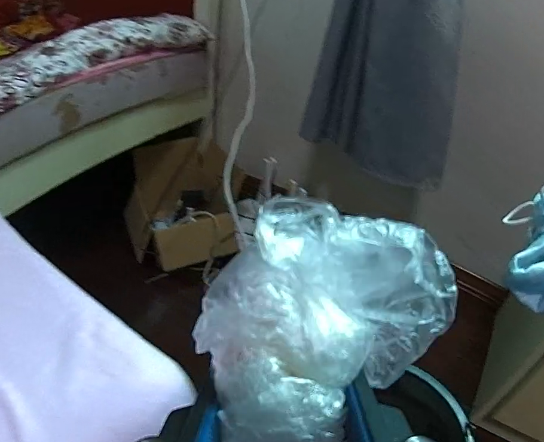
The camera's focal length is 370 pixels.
Work out how far the round trash bin @ (443, 404) is from the camera's viewpoint. (Unit: centimeters) 36.9
Estimate how far from the lens the grey curtain @ (390, 27) is. (Unit: centimeters) 54.9
Determine whether pixel (370, 151) or pixel (181, 428) is closer to the camera. pixel (181, 428)
please estimate depth for pixel (246, 181)
(Unit: centimeters) 112.7
Which would the camera see as farther away: pixel (475, 342) or pixel (252, 196)? pixel (252, 196)
In this image, is pixel (218, 384) over 3.8 cm away from the camera? yes
Pixel (281, 162) — depth, in centimeters? 103.1
